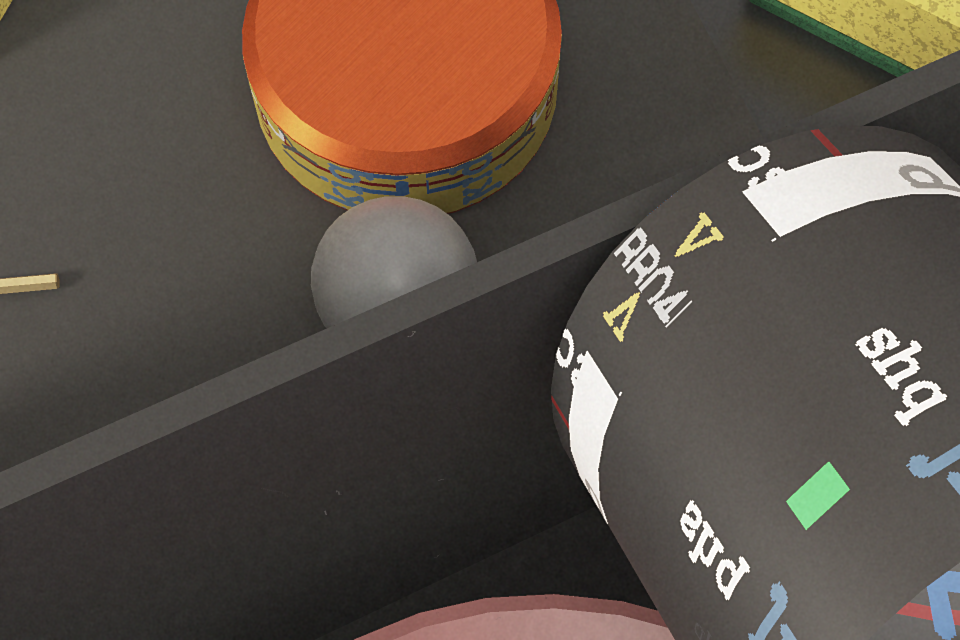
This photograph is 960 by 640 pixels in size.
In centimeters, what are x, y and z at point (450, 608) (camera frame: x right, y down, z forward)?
(-0.6, 5.5, 29.9)

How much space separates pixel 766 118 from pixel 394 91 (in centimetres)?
11.0

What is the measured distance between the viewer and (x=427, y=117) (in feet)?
1.331

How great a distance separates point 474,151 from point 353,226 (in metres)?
0.040

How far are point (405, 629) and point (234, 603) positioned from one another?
48 mm

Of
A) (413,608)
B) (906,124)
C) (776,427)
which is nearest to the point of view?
(776,427)

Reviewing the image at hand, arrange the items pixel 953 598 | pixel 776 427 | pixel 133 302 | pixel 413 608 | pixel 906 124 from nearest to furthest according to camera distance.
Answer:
pixel 953 598 < pixel 776 427 < pixel 906 124 < pixel 413 608 < pixel 133 302

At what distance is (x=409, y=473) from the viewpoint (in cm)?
30.4

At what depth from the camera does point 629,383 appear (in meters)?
0.230

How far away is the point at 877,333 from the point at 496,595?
0.202 metres

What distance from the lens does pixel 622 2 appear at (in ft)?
1.510

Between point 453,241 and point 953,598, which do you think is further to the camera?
point 453,241

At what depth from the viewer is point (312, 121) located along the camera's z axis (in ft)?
1.330

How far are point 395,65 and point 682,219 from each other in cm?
19.3

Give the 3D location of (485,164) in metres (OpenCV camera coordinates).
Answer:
(0.001, -0.041, 0.413)

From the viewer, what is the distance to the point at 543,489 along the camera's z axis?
1.185 ft

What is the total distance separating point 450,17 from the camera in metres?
0.417

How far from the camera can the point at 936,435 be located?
194 millimetres

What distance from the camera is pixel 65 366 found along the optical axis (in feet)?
1.369

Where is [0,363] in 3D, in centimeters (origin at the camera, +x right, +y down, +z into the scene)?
(-12.7, 1.2, 41.8)

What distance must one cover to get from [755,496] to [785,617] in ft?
0.054

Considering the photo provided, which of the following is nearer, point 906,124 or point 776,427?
point 776,427

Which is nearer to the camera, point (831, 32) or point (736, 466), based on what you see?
point (736, 466)
